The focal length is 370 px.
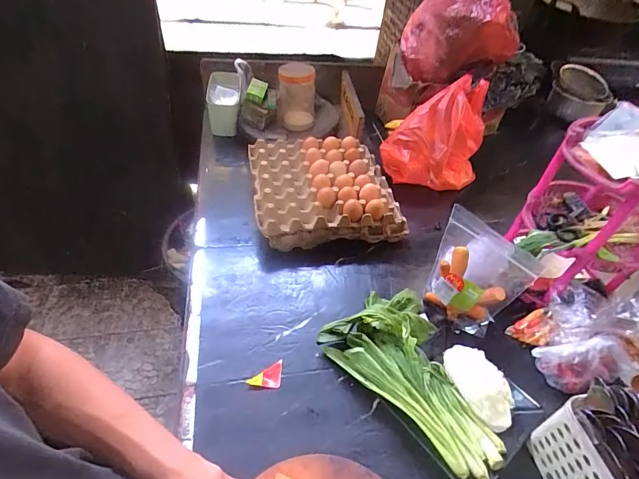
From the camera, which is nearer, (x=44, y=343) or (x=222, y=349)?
(x=44, y=343)

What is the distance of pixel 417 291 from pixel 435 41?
2.129 feet

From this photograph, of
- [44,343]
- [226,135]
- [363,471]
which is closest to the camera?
[44,343]

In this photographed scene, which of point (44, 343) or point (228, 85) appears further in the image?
point (228, 85)

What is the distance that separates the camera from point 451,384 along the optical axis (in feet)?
1.91

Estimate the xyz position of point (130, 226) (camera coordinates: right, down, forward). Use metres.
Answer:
(-0.849, -0.060, 1.659)

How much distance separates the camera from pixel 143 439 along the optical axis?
39.2 centimetres

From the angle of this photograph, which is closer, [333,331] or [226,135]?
[333,331]

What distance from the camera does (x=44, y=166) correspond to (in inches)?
61.95

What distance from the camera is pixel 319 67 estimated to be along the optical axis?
3.711ft

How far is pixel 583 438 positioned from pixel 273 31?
5.512 feet

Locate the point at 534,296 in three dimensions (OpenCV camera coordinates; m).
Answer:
(0.416, 0.110, 0.714)

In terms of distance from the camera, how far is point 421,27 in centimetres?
93.5

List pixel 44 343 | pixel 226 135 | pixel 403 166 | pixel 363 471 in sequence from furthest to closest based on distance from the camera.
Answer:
1. pixel 226 135
2. pixel 403 166
3. pixel 363 471
4. pixel 44 343

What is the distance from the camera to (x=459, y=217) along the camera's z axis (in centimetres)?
60.7

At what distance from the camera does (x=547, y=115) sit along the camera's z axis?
4.286ft

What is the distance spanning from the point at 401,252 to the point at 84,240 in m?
1.53

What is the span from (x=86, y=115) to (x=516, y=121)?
5.797 feet

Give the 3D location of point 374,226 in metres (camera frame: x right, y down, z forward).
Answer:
(0.117, -0.027, 0.786)

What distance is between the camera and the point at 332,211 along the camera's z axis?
2.590 ft

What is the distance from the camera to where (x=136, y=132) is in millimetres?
1663

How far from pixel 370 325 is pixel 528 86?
29.72 inches

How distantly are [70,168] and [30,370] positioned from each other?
1.53m
